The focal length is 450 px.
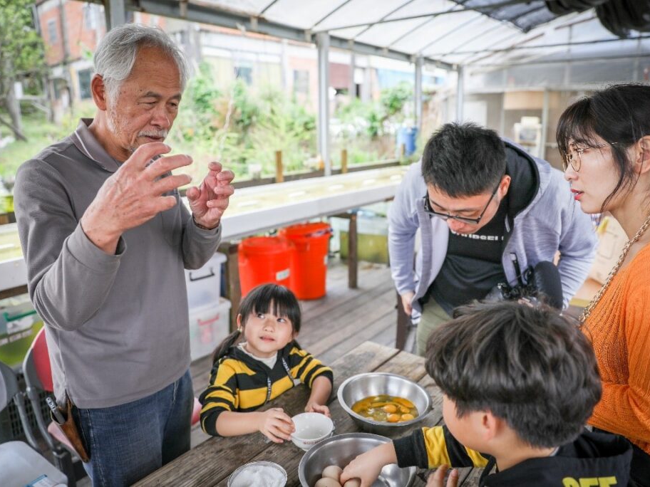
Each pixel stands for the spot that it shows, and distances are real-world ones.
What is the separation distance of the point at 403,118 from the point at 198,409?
6.91m

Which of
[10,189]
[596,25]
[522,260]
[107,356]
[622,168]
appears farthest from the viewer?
[596,25]

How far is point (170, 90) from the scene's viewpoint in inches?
54.1

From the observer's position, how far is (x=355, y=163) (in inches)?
287

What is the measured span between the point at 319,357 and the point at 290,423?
2.36 metres

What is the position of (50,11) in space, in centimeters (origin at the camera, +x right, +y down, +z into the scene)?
(-353, -299, 588)

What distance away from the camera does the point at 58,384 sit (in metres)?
1.39

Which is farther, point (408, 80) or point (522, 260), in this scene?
point (408, 80)

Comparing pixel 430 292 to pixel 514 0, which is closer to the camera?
pixel 430 292

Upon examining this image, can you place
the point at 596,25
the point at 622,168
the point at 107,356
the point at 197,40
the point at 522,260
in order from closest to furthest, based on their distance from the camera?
the point at 622,168 → the point at 107,356 → the point at 522,260 → the point at 197,40 → the point at 596,25

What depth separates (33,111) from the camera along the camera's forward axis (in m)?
5.46

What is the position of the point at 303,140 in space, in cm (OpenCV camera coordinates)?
(-36, -170, 745)

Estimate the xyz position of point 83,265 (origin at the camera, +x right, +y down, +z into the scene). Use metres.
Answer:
(-0.53, 0.05, 1.01)

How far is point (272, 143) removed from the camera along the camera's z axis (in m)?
7.15

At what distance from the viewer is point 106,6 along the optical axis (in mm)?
3132

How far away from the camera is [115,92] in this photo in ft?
4.24

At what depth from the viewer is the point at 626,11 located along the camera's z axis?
18.8ft

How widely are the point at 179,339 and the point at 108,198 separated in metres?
0.67

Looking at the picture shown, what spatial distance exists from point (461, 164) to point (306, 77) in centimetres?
853

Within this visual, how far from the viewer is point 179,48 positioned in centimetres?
145

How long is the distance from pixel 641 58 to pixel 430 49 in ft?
15.6

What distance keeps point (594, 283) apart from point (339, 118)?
5.35 metres

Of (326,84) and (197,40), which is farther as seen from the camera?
(197,40)
